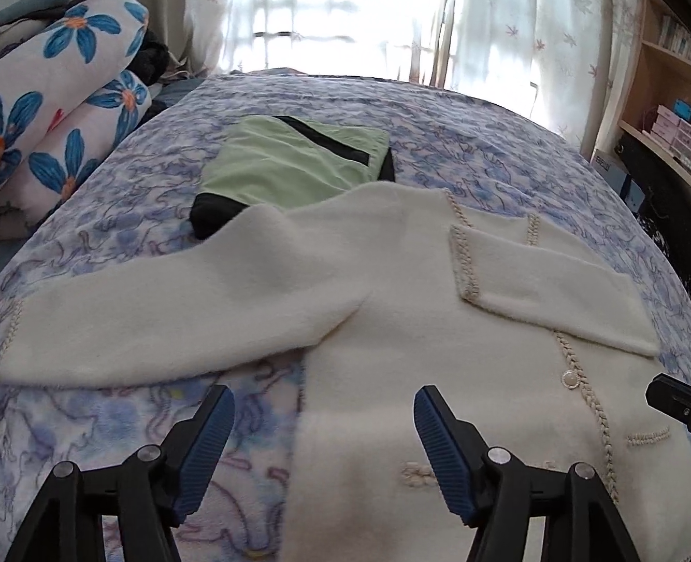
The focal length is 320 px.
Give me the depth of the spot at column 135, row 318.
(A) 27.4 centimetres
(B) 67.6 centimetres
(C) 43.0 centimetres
(A)
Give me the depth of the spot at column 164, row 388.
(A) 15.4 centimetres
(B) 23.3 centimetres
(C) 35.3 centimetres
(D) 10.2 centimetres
(B)
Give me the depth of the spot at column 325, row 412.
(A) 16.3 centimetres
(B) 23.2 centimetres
(B)
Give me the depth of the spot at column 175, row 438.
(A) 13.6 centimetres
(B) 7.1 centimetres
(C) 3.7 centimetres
(B)
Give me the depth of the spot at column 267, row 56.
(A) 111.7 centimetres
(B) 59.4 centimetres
(A)
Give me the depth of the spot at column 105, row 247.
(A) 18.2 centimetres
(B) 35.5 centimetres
(B)
